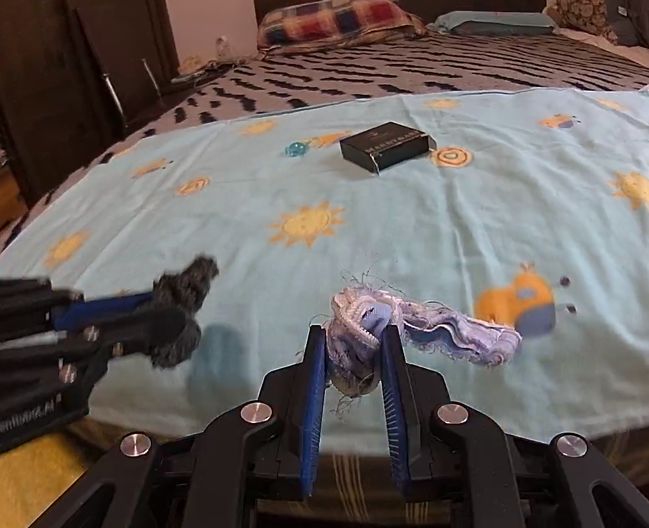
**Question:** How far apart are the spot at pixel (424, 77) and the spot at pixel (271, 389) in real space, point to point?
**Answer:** Straight line: 78.9cm.

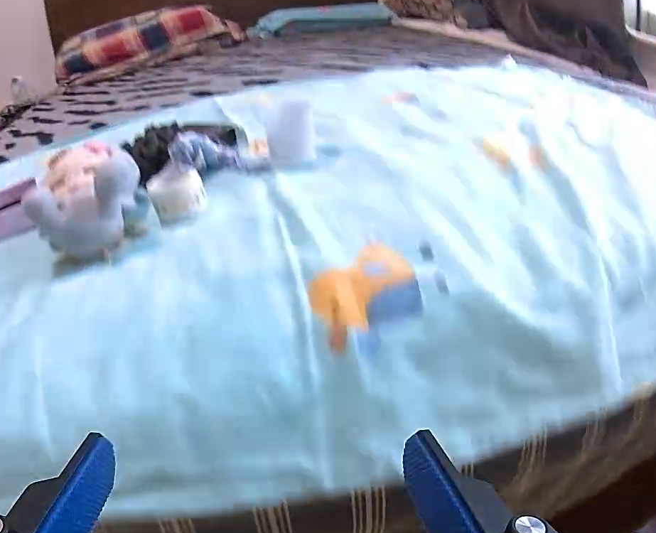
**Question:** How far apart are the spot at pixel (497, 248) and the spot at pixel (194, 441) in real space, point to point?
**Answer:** Straight line: 15.9cm.

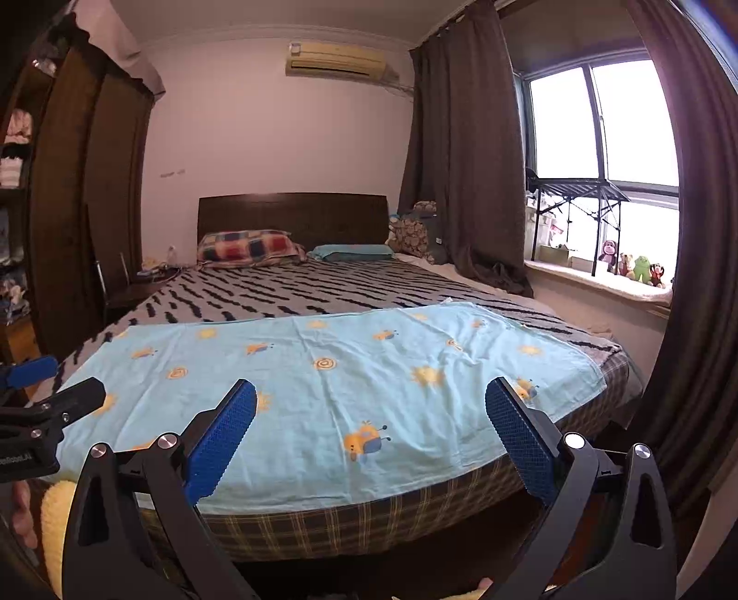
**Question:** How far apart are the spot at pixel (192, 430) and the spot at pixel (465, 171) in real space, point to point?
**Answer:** Straight line: 173.9cm.

